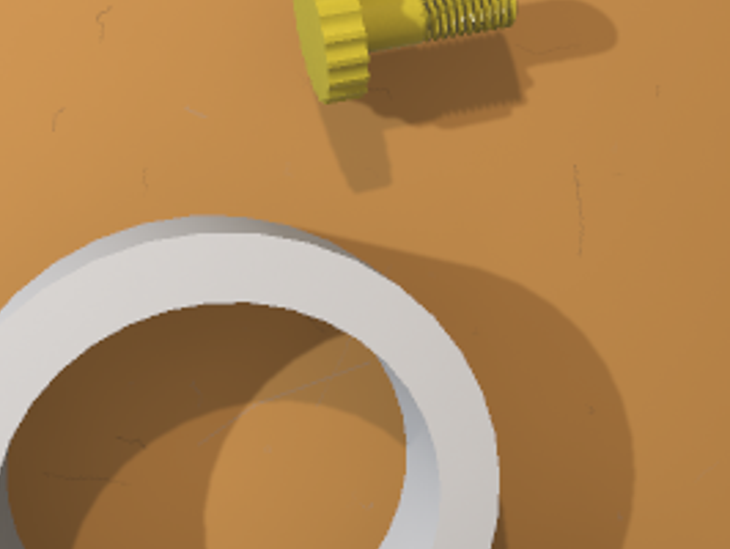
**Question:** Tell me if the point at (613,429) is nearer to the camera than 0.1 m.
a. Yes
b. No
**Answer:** b

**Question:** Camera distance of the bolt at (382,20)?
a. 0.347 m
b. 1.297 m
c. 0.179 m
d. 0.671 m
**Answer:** c

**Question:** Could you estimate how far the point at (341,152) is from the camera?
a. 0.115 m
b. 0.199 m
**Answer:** b

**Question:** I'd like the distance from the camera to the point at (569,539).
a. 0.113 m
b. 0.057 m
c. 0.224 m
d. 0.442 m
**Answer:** c

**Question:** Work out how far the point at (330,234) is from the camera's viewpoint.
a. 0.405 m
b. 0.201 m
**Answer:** b

